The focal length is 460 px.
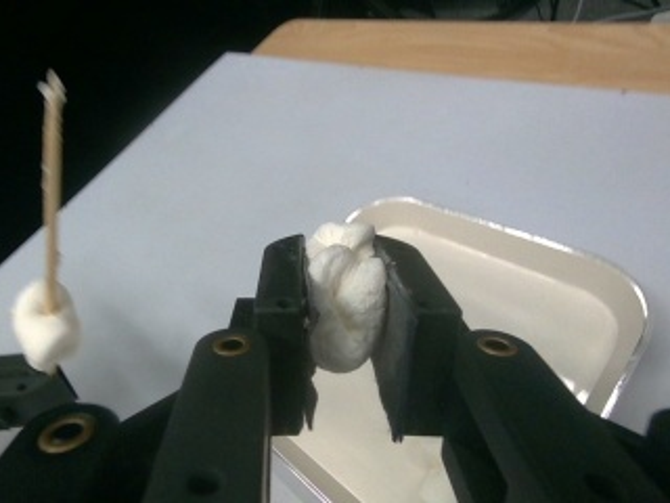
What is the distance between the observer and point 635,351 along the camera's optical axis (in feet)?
0.590

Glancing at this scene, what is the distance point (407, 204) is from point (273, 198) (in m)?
0.113

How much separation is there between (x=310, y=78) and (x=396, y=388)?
1.261 feet

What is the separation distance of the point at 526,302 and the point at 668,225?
0.244 feet

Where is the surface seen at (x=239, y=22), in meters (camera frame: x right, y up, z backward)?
(-0.231, 0.553, -1.075)

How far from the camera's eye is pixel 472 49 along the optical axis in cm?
39.3

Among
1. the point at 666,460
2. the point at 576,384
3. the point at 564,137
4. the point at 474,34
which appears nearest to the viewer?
the point at 666,460

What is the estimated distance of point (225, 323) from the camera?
10.91 inches

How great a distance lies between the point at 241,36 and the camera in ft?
3.585

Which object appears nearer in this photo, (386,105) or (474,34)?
(386,105)

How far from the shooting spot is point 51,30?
2.587ft

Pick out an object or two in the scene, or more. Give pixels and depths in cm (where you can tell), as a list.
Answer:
- tray [572,304]: 21.5 cm
- skewer [49,179]

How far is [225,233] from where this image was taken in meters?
0.328

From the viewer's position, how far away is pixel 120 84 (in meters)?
0.904

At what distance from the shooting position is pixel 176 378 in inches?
10.42

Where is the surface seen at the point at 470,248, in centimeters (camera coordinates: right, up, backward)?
(7.1, 0.2, -25.0)

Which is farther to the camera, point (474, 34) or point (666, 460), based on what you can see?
point (474, 34)

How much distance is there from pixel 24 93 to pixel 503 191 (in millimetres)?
887
